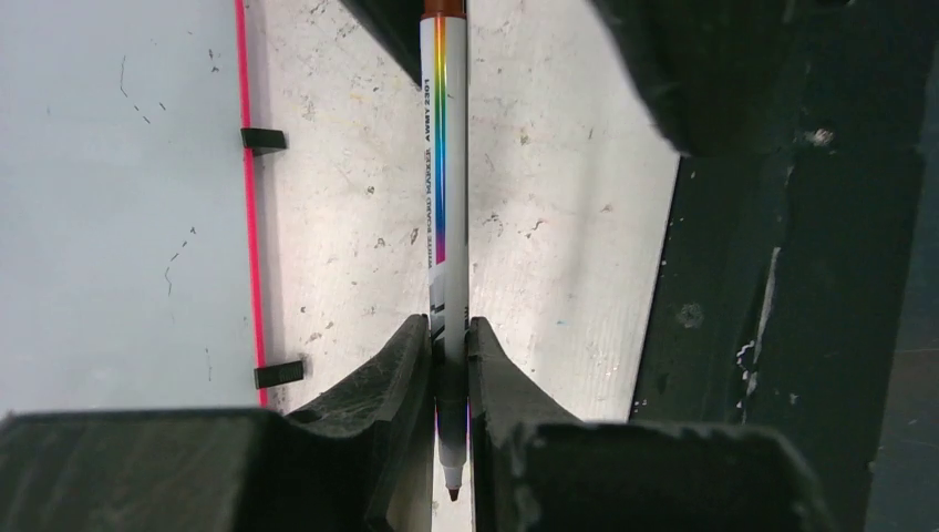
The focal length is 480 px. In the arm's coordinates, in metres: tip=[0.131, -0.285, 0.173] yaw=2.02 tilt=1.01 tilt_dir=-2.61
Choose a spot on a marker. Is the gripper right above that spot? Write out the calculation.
Marker: pixel (444, 69)
Where the gripper would land: (495, 329)
Offset right in the image ≈ 0.008 m (measured in the arm's xy plane; from this camera angle, the point appears left of the landing spot)
Offset up in the image ≈ 0.055 m
Image right, in the arm's axes = (cos(yaw), sin(yaw)) = (cos(2.02), sin(2.02)) = (-0.434, 0.901)
Image up, in the arm's axes = (-sin(yaw), cos(yaw)) = (-0.901, -0.434)
Move = offset right · image right + offset up · image up = 0.008 · (-0.434, 0.901) + 0.055 · (-0.901, -0.434) = (-0.053, -0.017) m
Target = tip + move = (0.131, -0.285) + (-0.053, -0.017) = (0.078, -0.302) m
Length of the move = √((-0.053)² + (-0.017)²) = 0.056 m
Lined up (within 0.02 m)? 0.056 ≥ 0.02, so no
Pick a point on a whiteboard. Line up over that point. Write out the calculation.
Whiteboard: pixel (129, 326)
Where the gripper would land: (495, 329)
Offset right in the image ≈ -0.187 m
Offset up in the image ≈ 0.000 m
Image right, in the arm's axes = (cos(yaw), sin(yaw)) = (cos(2.02), sin(2.02)) = (-0.434, 0.901)
Image up, in the arm's axes = (-sin(yaw), cos(yaw)) = (-0.901, -0.434)
Move = offset right · image right + offset up · image up = -0.187 · (-0.434, 0.901) + 0.000 · (-0.901, -0.434) = (0.081, -0.168) m
Target = tip + move = (0.131, -0.285) + (0.081, -0.168) = (0.212, -0.453) m
Length of the move = √(0.081² + (-0.168)²) = 0.187 m
Lined up before the move (within 0.02 m)? 0.187 ≥ 0.02, so no
